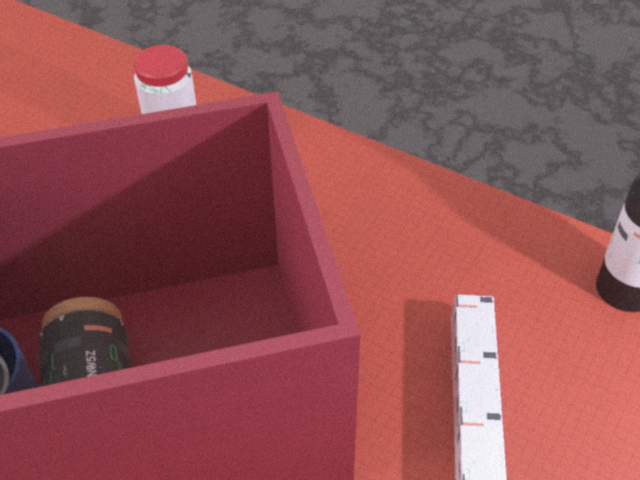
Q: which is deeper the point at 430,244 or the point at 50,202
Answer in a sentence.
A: The point at 430,244 is farther.
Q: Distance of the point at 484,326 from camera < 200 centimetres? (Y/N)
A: Y
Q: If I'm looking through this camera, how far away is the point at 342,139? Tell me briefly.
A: 103.4 centimetres.
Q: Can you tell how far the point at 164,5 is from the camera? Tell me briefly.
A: Maybe 284.4 centimetres.
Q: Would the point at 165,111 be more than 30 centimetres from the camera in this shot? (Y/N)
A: Y
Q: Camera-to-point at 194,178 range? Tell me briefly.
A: About 78.6 centimetres.
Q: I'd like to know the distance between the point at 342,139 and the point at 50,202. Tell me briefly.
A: Around 38.4 centimetres.
